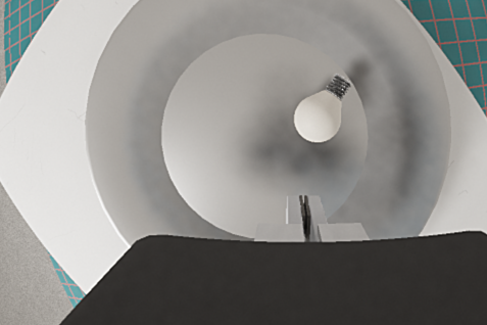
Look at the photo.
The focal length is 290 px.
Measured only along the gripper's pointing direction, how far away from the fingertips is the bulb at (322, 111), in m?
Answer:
0.016 meters
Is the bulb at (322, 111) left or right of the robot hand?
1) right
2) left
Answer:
1
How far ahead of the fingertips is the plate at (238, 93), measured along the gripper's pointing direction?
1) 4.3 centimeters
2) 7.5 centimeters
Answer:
1
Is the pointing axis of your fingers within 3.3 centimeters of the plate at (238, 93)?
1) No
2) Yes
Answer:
1
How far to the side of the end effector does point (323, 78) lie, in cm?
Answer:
1.4 centimeters to the right
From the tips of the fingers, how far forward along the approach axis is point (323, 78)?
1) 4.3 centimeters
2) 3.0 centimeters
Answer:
1
